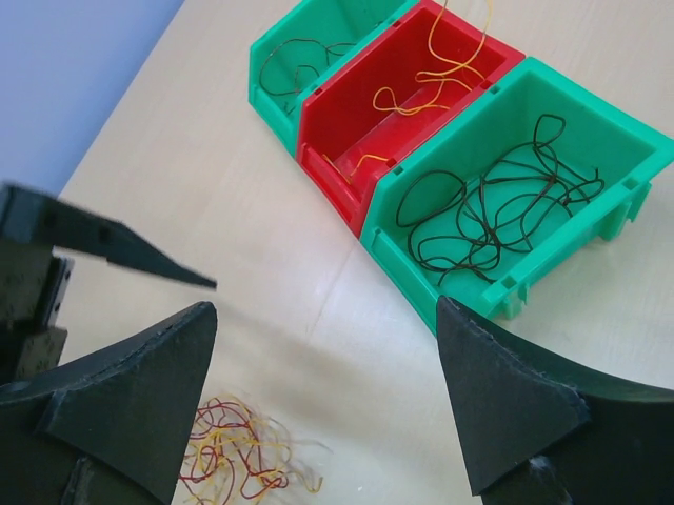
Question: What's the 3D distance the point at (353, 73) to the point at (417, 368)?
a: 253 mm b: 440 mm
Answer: a

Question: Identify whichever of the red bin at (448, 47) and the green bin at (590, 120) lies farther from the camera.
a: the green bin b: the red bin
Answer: b

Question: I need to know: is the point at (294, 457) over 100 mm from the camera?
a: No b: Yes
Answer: b

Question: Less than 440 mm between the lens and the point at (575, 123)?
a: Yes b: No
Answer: a

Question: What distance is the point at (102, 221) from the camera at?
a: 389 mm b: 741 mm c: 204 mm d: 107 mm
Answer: c

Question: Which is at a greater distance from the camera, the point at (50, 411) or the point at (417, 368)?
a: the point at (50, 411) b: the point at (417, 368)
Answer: b

